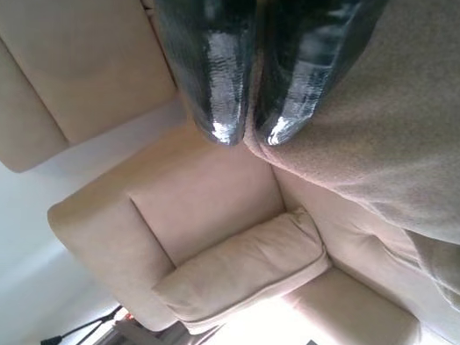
What is the maximum extent of the pillow @ (x=269, y=260)?
(1) 46.6cm
(2) 25.2cm
(3) 86.1cm
(4) 13.7cm
(1)
Measure the width of the pillow @ (x=269, y=260) from the image.
(1) 40.1cm
(2) 20.0cm
(3) 10.0cm
(4) 5.0cm
(2)
